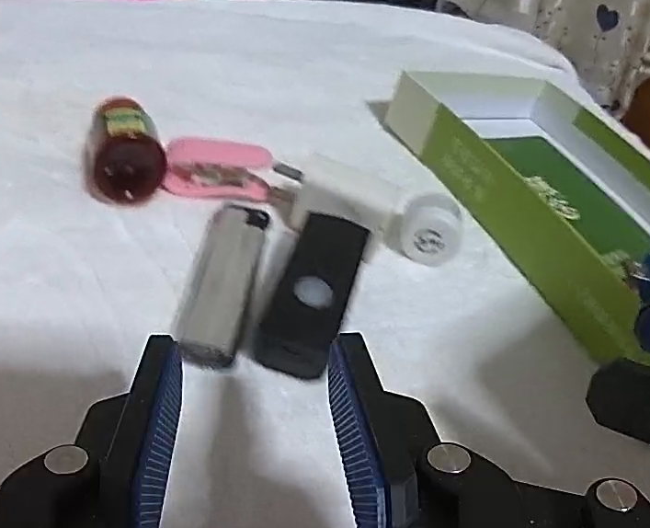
Query: From this vantage point, how far off is the spot at (205, 447), in centimeters? Answer in a sentence.
Result: From where the picture was taken, the spot at (205, 447) is about 16.2 cm away.
Query: Please identify which of the spot at (623, 236) and the spot at (63, 376) is nearest the camera. Answer in a sentence.
Result: Between the spot at (623, 236) and the spot at (63, 376), the one more in the foreground is the spot at (63, 376).
Query: Next: the spot at (87, 301) or the spot at (610, 186), which is closer to the camera? Answer in a sentence.
Result: Of the spot at (87, 301) and the spot at (610, 186), the shallower in depth is the spot at (87, 301).
Query: i need the depth for the spot at (221, 436)
(in centimeters) Answer in a sentence.
Result: Looking through the camera, the spot at (221, 436) is about 16.6 cm away.
Query: Distance of the spot at (382, 498) from the lens, in centimeters? Answer in a sentence.
Result: The spot at (382, 498) sits 7.8 cm from the camera.
Query: Give me the direct distance from the spot at (623, 236) to the spot at (221, 436). (in centimeters) Answer in a sentence.
Result: The estimated distance from the spot at (221, 436) to the spot at (623, 236) is 26.2 cm.
